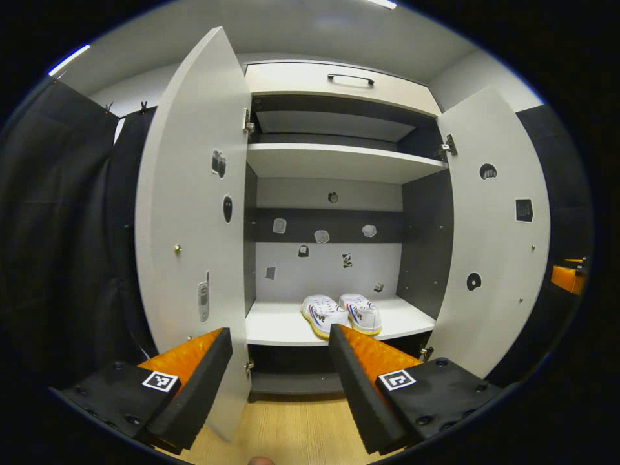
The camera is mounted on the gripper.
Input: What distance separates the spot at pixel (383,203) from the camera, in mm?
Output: 685 mm
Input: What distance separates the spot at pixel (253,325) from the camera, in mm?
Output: 451 mm
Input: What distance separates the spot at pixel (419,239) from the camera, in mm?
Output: 601 mm
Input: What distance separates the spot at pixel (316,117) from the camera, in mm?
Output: 521 mm
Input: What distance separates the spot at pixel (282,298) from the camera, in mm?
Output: 644 mm
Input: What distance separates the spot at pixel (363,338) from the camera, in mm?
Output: 124 mm
